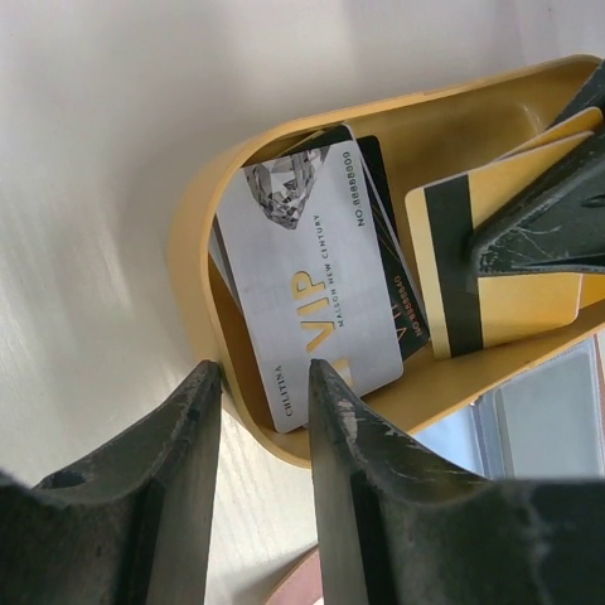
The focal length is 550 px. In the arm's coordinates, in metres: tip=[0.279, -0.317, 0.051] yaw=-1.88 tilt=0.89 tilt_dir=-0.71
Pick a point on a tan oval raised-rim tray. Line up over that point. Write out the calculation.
Tan oval raised-rim tray: at (445, 129)
Where the gripper would land: (233, 359)
Offset right in the image ≈ 0.092 m
Offset up in the image ≈ 0.081 m
Image right, in the arm's axes = (cos(yaw), sin(yaw)) = (cos(-1.88), sin(-1.88)) = (-0.304, -0.953)
Image up, in the arm's axes = (-sin(yaw), cos(yaw)) = (0.953, -0.304)
Move = offset right · image right + offset up · image up = 0.092 · (-0.304, -0.953) + 0.081 · (0.953, -0.304) = (0.049, -0.112) m
New position = tip + move = (0.279, -0.317) + (0.049, -0.112) = (0.328, -0.429) m
Length of the move = √(0.049² + (-0.112)²) = 0.122 m
Lined up before moving (within 0.02 m)? 0.122 ≥ 0.02, so no
